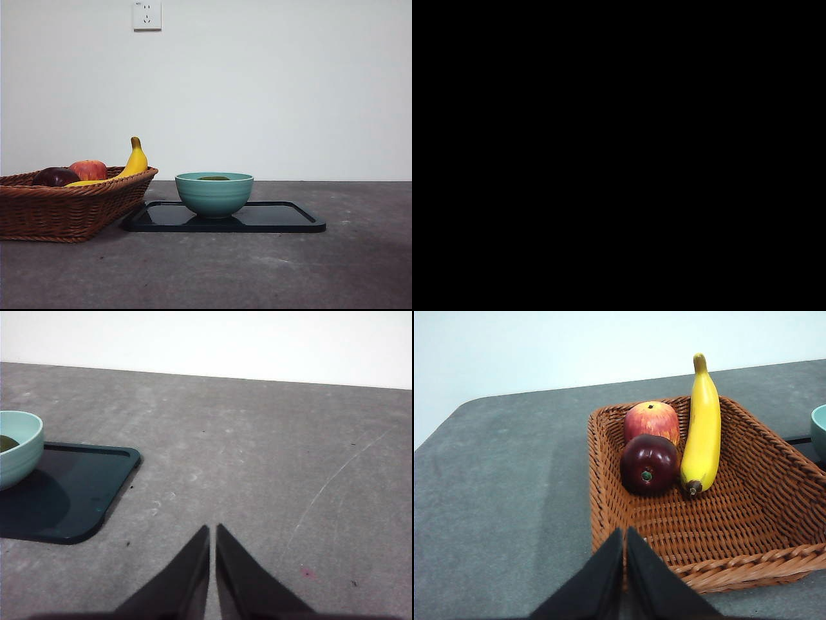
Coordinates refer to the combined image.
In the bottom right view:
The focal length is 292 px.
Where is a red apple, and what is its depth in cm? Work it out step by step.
Pixel: (651, 420)
Edges: (624, 419), (678, 425)
Size in pixels = √((678 − 624)² + (425 − 419)²) = 54 px
Actual size ≈ 6.5 cm
Depth = focal length × actual size ÷ size in pixels = 292 × 6.5 ÷ 54 = 35.1 cm
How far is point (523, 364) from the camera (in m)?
0.645
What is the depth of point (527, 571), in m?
0.254
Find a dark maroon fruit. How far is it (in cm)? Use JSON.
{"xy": [648, 464], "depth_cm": 28.8}
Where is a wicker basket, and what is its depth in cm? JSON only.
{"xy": [775, 472], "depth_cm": 28.5}
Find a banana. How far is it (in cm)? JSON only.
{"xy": [703, 423], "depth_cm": 34.8}
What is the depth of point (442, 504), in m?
0.342
